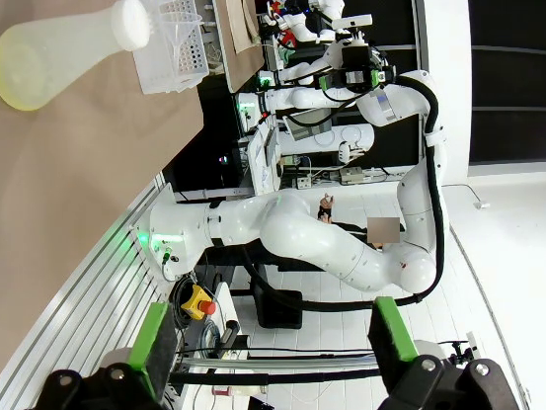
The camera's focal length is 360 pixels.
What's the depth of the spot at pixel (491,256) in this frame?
3.17 m.

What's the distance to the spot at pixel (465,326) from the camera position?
2.56 m.

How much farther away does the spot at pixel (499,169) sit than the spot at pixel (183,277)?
3.47 m.

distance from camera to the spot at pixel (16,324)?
0.29 m.

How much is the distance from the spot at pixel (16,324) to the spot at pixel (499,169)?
5.49 m.

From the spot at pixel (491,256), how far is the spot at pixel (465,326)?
1.01 m.

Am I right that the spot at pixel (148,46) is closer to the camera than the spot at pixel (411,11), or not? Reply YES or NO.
YES.

